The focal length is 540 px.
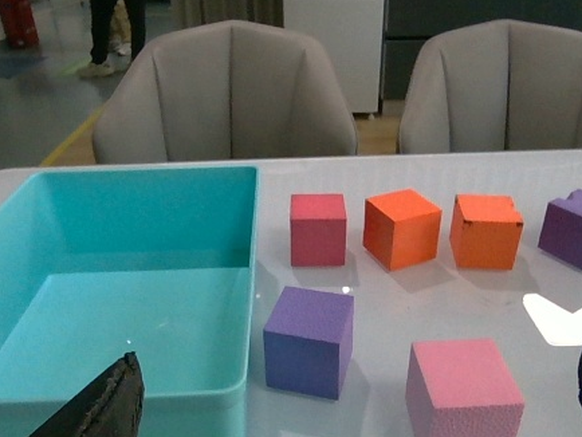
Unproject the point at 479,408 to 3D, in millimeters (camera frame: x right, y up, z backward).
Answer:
(117, -118, -326)

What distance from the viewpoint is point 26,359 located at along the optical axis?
0.46 m

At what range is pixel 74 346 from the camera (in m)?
0.48

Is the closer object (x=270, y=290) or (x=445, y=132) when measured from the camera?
(x=270, y=290)

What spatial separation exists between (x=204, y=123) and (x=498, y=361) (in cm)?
80.6

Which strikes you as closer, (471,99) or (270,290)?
(270,290)

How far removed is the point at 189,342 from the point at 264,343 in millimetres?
108

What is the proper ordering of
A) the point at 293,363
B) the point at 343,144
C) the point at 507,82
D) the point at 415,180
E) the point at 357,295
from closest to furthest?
the point at 293,363, the point at 357,295, the point at 415,180, the point at 343,144, the point at 507,82

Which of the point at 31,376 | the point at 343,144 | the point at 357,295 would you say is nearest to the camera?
the point at 31,376

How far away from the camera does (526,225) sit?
653 mm

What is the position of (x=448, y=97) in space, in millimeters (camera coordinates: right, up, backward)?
(296, 228, -1008)

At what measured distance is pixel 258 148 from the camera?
1.04 meters

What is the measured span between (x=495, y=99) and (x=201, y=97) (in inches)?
22.32

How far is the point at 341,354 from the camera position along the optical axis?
394mm

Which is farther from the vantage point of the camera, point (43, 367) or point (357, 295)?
point (357, 295)

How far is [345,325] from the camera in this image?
0.40 meters

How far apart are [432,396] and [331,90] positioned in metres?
0.72

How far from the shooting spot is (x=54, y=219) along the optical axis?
0.58 meters

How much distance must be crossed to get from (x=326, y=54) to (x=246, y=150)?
0.24m

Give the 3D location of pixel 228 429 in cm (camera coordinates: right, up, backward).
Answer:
(-3.6, -12.3, -30.8)

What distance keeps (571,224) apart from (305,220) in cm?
28.1

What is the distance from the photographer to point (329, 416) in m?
0.40

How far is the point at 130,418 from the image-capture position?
0.304ft
